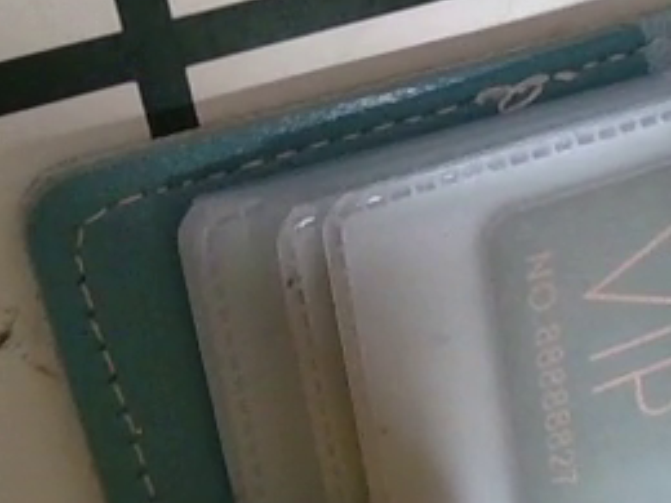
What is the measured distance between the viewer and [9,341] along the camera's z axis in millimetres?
84

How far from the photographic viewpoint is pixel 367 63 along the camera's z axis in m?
0.088

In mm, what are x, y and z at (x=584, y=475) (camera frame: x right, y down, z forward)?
(24, 21, 96)

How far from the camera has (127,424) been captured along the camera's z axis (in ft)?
0.283

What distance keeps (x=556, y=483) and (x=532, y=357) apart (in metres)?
0.014

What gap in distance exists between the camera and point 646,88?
91 millimetres

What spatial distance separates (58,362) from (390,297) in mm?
28

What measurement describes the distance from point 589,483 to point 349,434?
25mm

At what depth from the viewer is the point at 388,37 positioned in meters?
0.088

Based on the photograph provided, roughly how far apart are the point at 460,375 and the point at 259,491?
0.020 metres

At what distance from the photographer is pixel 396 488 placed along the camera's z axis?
0.294ft

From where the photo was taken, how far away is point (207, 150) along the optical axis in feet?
0.271

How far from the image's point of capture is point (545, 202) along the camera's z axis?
85 millimetres

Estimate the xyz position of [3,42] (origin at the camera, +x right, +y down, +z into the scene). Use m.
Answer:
(-0.024, -0.015, 0.077)

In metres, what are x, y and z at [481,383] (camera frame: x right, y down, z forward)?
(0.013, 0.011, 0.088)

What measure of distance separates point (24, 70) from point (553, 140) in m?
0.042

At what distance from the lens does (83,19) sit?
7.9 centimetres
